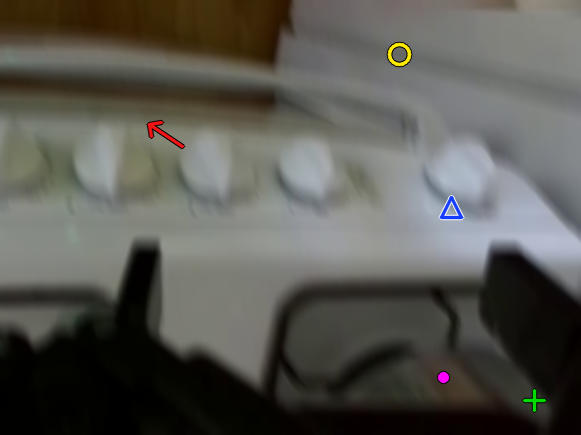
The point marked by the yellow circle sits 876 mm from the camera.
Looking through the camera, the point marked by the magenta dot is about 396 mm away.
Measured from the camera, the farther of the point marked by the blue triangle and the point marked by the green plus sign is the point marked by the blue triangle.
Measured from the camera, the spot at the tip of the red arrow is 422 mm away.
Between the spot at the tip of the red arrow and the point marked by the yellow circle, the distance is 546 mm.
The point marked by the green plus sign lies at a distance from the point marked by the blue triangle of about 143 mm.
